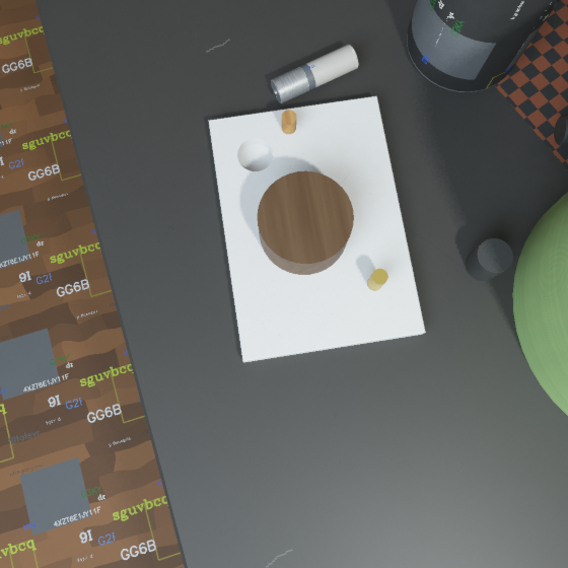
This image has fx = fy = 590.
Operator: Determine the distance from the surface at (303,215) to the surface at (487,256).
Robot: Approx. 98 millimetres.
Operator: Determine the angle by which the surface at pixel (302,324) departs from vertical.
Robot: Approx. 90°.
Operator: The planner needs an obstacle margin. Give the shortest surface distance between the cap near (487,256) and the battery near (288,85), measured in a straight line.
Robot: Approx. 124 millimetres.
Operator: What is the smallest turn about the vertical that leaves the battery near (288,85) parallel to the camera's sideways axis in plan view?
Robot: Approx. 27°.
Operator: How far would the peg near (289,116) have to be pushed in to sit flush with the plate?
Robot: Approx. 13 millimetres.
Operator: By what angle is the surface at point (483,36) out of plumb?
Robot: Approx. 0°.
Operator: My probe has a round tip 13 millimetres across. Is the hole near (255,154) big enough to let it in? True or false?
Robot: True.
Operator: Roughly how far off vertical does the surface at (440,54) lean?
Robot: Approx. 0°.
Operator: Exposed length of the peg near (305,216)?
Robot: Approx. 26 millimetres.
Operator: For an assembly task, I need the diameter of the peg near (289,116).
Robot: Approx. 8 millimetres.
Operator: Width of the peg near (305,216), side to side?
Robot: Approx. 48 millimetres.
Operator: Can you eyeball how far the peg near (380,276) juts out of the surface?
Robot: Approx. 18 millimetres.
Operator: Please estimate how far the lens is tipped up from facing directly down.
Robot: Approx. 11°.
